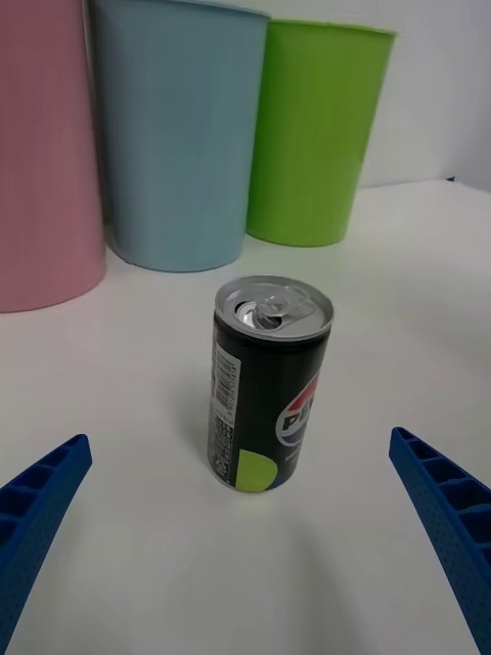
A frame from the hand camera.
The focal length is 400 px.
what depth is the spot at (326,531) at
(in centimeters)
19.7 centimeters
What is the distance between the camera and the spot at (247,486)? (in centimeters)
20.9 centimeters
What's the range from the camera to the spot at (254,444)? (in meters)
0.190 meters
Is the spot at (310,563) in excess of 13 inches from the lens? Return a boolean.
false
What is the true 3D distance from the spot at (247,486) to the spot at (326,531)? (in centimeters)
4.5 centimeters
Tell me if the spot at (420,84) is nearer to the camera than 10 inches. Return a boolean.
false
